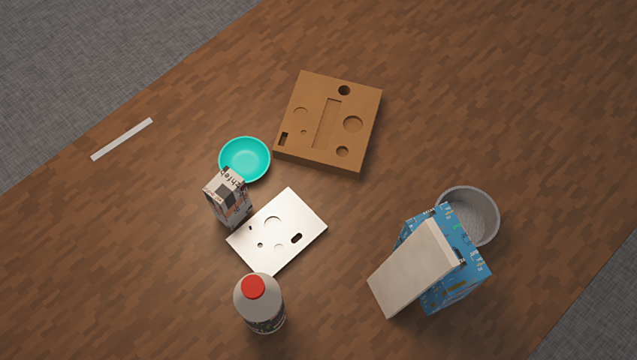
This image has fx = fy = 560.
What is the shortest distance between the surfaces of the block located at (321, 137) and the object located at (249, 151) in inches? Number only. 0.2
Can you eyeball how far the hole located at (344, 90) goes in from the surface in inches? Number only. 1.2
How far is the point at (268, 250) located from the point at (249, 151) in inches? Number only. 7.6
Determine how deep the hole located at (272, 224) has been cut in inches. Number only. 0.4
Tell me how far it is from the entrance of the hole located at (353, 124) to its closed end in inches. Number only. 0.4
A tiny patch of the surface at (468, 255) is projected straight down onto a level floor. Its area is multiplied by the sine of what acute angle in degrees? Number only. 90
